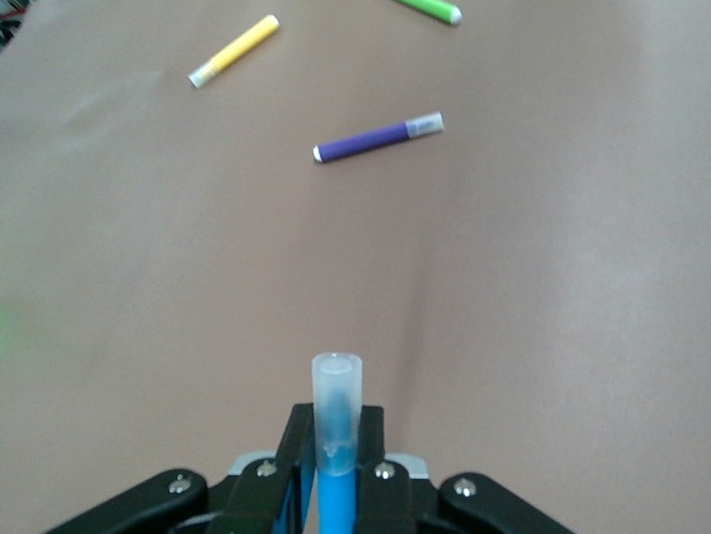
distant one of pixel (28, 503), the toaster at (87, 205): not in view
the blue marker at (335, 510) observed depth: 154mm
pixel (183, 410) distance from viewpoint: 421mm
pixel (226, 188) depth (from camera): 518mm
